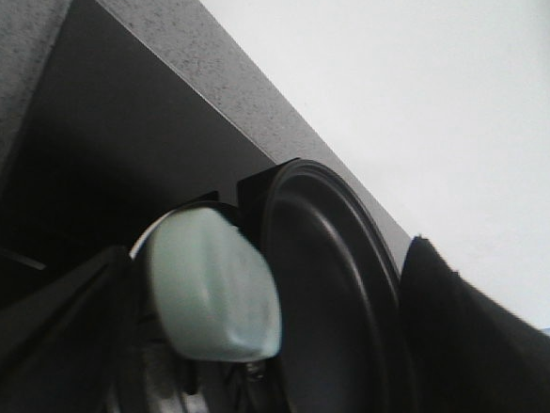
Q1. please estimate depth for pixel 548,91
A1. 46.1 cm or so.

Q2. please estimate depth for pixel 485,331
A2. 8.0 cm or so.

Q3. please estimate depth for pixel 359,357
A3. 27.9 cm or so.

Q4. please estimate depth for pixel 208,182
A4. 31.6 cm or so.

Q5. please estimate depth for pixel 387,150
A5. 54.9 cm or so.

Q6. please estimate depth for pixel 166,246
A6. 10.4 cm or so.

